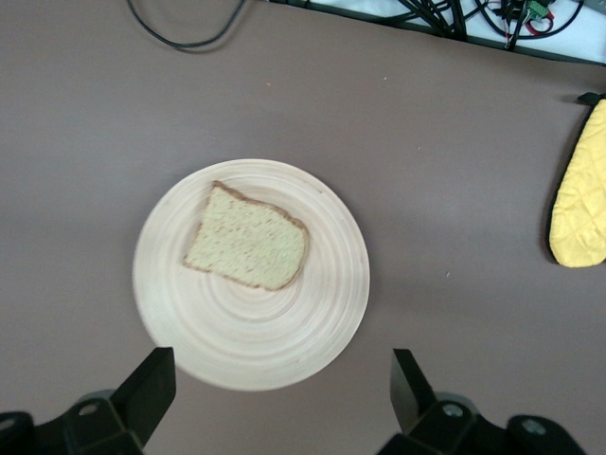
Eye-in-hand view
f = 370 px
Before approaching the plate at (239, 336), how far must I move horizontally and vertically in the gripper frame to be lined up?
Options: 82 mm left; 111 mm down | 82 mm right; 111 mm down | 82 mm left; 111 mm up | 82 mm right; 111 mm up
82 mm left; 111 mm down
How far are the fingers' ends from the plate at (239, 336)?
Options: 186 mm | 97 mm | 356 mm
356 mm
